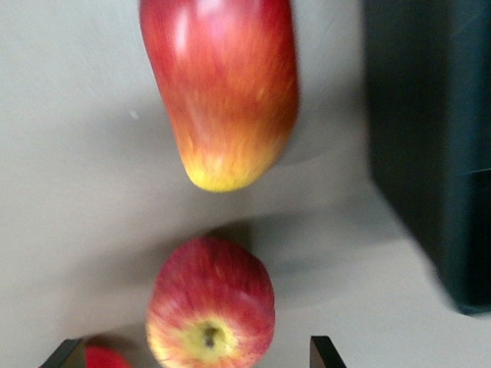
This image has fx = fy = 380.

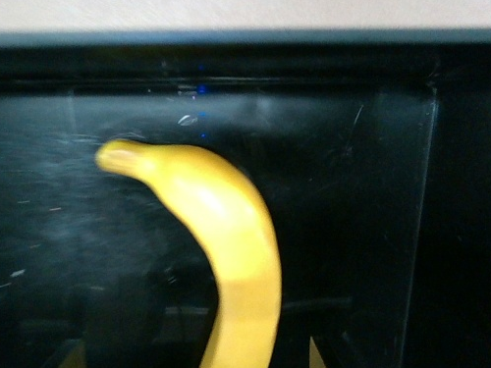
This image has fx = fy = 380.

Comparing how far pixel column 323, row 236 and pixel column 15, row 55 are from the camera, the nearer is pixel column 15, row 55.
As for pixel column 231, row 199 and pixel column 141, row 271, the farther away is pixel column 141, row 271.
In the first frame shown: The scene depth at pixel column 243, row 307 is 7.0 inches.
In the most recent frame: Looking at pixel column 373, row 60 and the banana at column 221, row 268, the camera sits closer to pixel column 373, row 60.
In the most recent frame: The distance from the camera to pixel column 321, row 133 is 8.3 inches.
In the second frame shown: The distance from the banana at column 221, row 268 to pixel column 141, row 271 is 2.4 inches.
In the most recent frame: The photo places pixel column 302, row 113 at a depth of 8.1 inches.
